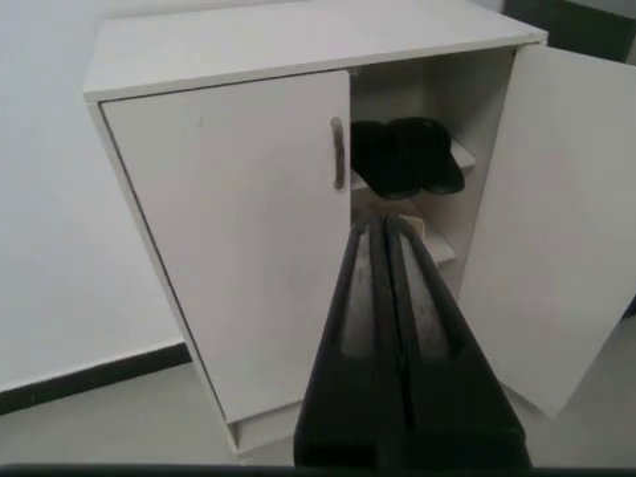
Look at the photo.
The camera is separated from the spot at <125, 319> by 36.6 inches.
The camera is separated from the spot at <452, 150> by 27.5 inches.
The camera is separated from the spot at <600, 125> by 18.6 inches.
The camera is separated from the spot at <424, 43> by 17.8 inches.
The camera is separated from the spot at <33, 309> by 33.6 inches.
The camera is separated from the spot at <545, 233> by 23.3 inches.
